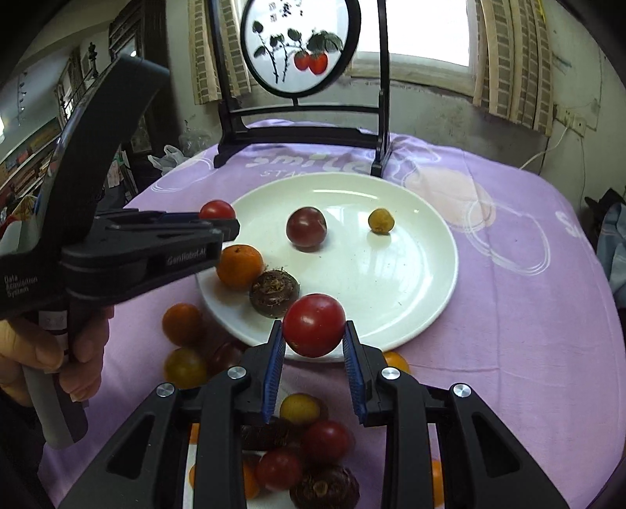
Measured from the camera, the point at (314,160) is 16in away.
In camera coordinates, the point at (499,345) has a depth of 6in.
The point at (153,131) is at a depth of 42in.
